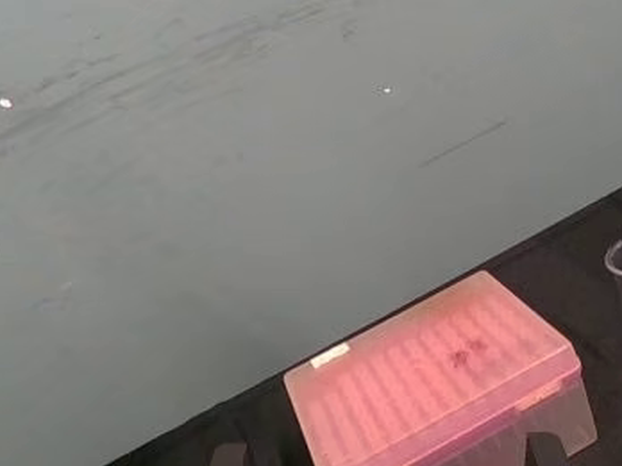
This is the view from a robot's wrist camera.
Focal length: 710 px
Q1. Distance from camera to the surface at (x=279, y=175) minus distance to the surface at (x=583, y=309): what is it?
A1. 11.1 inches

Q2. the camera and the surface at (x=290, y=445) less than 10 inches apart? Write 1 for yes and 0 for no.
A2. 0

Q3. How far is the surface at (x=131, y=158) from where the picture was taken?
A3. 24.6 inches

